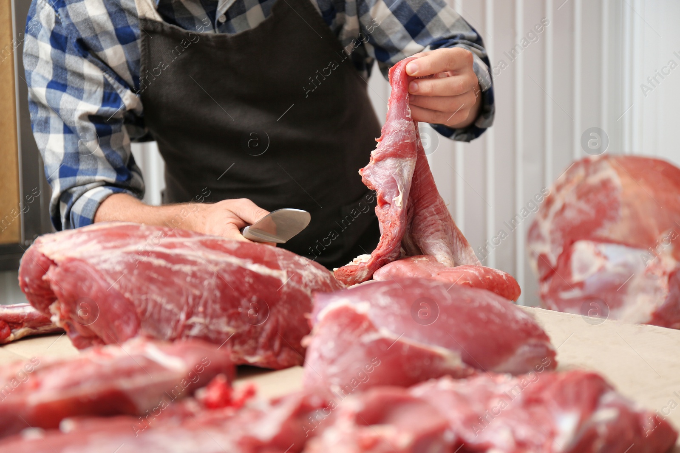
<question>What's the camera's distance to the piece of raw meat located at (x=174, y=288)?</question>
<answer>about 70.9 cm</answer>
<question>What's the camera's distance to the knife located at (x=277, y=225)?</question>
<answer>about 95.2 cm</answer>
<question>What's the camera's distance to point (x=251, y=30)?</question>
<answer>about 121.0 cm</answer>
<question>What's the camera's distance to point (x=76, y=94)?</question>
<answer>about 120.3 cm</answer>
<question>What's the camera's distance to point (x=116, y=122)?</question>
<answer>about 121.6 cm</answer>
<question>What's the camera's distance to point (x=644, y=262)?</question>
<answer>about 81.1 cm</answer>
